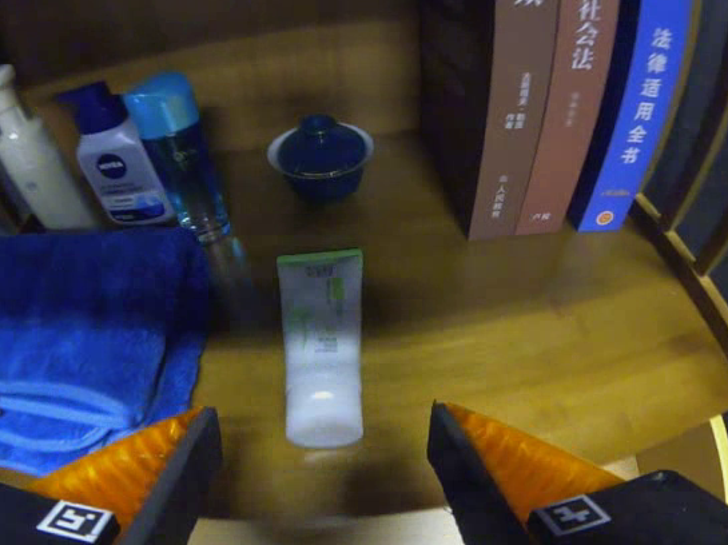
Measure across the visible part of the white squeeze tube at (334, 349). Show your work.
True span ≈ 3.8 cm
Opposite edges: (285, 349), (361, 349)
Span in pixels = 361 − 285 = 76 px
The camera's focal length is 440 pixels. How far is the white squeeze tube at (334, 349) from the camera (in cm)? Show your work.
Depth = focal length × true span / span in pixels = 440 × 3.8 / 76 = 22.0 cm
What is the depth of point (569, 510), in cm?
6.0
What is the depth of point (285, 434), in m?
0.20
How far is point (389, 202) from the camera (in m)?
0.33
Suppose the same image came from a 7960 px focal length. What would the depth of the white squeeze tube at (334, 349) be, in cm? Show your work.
Depth = focal length × true span / span in pixels = 7960 × 3.8 / 76 = 398.0 cm
